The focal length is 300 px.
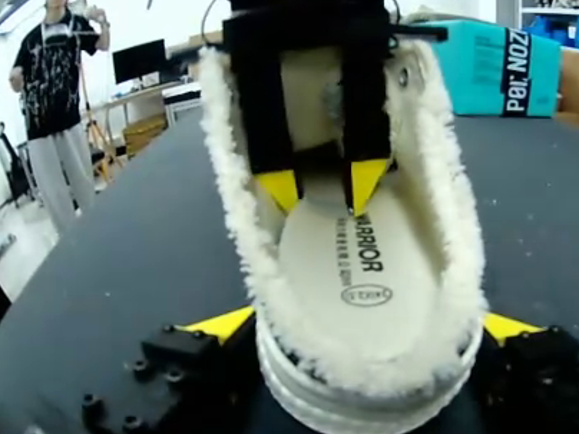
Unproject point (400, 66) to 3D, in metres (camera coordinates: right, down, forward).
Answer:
(0.049, -0.070, 0.120)

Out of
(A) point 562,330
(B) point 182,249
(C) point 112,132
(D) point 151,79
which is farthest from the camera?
(C) point 112,132

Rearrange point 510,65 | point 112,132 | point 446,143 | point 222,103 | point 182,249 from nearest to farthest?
1. point 446,143
2. point 222,103
3. point 182,249
4. point 510,65
5. point 112,132

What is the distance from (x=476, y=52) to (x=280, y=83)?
0.362 metres

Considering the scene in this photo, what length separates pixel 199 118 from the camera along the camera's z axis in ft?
1.741

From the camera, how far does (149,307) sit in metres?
0.140

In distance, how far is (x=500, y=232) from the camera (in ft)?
0.481

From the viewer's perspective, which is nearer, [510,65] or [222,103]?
[222,103]

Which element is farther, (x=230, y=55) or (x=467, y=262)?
(x=230, y=55)

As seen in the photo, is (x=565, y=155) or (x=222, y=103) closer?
(x=222, y=103)

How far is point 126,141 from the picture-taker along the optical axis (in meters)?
2.544

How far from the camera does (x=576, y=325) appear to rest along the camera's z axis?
0.080 metres

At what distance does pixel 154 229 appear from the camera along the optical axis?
206 mm

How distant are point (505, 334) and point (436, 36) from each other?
0.451 ft

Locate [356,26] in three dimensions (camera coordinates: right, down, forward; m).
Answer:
(0.025, -0.083, 0.110)

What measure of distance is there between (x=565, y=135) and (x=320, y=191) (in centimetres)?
40.2

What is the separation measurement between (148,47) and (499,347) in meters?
3.336

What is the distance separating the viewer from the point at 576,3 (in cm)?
137.0

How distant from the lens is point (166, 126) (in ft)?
8.738

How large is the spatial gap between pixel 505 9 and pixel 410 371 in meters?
4.411

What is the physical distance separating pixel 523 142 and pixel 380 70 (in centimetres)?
27.0

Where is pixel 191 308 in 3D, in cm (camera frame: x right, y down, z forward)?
(-5.0, 4.4, 13.8)

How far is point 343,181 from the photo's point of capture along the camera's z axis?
6.81 inches
